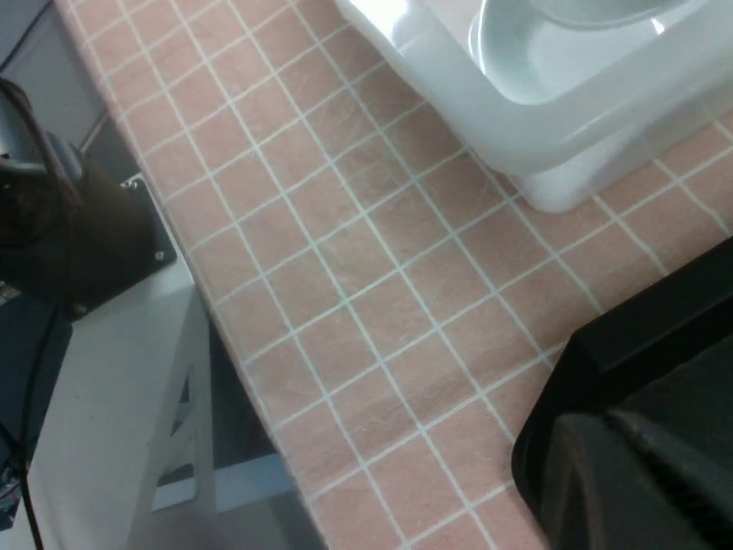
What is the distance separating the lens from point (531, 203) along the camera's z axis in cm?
41.5

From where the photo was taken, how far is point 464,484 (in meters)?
0.377

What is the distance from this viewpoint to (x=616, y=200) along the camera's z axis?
1.332 ft

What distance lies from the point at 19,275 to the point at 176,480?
0.822ft

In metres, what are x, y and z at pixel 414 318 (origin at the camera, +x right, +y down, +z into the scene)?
(0.029, 0.026, 0.416)

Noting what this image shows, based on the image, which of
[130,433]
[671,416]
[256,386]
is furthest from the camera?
[130,433]

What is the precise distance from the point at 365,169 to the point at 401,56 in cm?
15.7

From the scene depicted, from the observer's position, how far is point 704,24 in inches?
10.71

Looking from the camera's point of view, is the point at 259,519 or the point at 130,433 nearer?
the point at 130,433

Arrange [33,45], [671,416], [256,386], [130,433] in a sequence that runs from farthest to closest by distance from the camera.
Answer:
[33,45] > [130,433] > [256,386] > [671,416]

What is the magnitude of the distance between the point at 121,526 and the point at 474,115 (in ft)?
1.307

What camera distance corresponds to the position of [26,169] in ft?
1.235

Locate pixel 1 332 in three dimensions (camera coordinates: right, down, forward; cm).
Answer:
(-73.6, 11.6, 137.9)

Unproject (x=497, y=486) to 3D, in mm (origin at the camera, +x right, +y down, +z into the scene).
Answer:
(70, 113, 373)

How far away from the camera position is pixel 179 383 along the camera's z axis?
506 millimetres

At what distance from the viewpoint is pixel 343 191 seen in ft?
1.509

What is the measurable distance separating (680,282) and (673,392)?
0.188 ft

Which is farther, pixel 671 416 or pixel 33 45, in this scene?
pixel 33 45

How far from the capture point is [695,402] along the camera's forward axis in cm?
35.8

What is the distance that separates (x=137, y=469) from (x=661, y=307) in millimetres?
375

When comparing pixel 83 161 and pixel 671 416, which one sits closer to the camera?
pixel 671 416

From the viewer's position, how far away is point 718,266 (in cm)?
35.2

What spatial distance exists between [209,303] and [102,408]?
0.406 feet
